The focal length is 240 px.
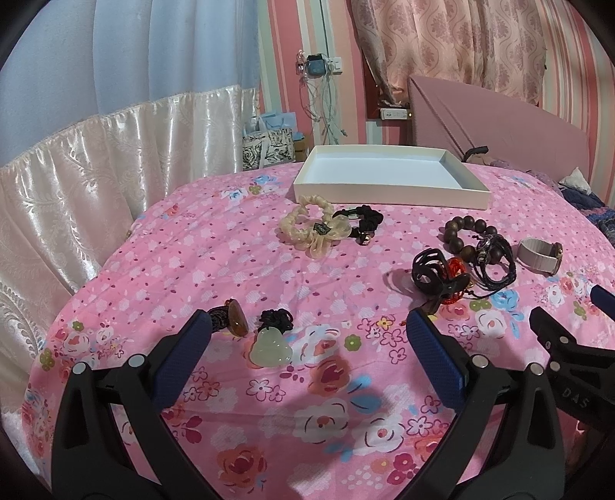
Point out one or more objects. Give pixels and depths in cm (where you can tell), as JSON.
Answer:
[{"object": "amber pendant", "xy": [236, 319], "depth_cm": 19.1}, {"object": "pale green jade pendant", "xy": [268, 346], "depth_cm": 17.3}, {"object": "empty white tray", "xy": [388, 180]}, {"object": "pink floral bedspread", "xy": [191, 262], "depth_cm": 27.0}, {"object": "black hair tie", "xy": [364, 221]}, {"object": "cream scrunchie", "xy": [307, 227]}]

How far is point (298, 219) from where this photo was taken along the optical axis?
0.336m

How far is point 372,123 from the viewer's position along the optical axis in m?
1.116

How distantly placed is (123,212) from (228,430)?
0.428 metres

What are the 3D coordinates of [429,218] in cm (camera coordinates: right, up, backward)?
(17.5, 3.9, -30.5)

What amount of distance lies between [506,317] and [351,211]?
236mm

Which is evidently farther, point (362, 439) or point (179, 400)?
point (179, 400)

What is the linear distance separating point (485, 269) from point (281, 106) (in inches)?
47.82

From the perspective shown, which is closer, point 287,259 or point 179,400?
point 179,400

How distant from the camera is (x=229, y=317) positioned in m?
0.191

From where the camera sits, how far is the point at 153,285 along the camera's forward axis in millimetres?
241

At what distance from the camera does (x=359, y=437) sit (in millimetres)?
111

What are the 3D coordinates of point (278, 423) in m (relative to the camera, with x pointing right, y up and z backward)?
(-0.019, -0.119, -0.125)

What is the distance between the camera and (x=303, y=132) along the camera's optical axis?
1148mm

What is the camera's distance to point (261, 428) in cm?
12.2

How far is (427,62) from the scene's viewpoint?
863mm

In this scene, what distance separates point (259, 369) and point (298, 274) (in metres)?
0.109

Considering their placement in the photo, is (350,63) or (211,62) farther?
(350,63)
